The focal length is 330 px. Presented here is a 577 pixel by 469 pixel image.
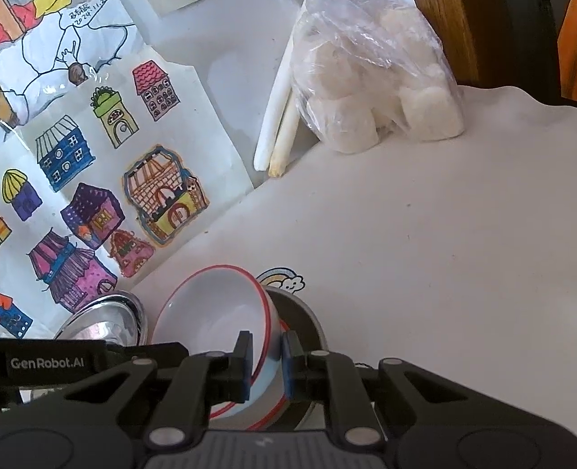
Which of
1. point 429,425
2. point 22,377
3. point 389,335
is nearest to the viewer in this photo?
point 429,425

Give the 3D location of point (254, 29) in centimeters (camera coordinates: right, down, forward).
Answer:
(-3.6, -24.7, 35.0)

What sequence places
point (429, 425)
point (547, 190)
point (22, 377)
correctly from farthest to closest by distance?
point (547, 190) → point (22, 377) → point (429, 425)

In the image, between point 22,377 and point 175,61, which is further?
point 175,61

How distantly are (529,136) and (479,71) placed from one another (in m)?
0.176

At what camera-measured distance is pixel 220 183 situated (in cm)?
39.3

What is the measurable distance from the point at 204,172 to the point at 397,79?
23.9 centimetres

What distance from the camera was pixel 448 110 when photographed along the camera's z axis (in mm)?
312

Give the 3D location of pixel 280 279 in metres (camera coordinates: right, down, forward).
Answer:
(-0.007, 0.039, 0.295)

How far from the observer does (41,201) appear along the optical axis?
28.1 centimetres

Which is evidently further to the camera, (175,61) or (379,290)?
(175,61)

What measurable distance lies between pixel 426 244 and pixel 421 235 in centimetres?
1.2

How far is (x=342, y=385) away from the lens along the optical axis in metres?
0.077

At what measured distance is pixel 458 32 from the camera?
38.2cm

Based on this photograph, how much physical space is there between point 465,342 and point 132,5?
417mm

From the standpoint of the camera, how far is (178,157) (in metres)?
0.358

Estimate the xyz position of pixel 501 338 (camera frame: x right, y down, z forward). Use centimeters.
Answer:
(13.8, 6.3, 17.9)

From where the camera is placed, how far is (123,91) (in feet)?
0.973

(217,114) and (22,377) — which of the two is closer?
(22,377)

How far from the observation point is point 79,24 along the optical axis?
9.48 inches

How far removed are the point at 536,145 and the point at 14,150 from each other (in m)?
0.537

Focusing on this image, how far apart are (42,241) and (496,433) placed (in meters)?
0.392

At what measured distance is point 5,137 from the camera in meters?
0.235
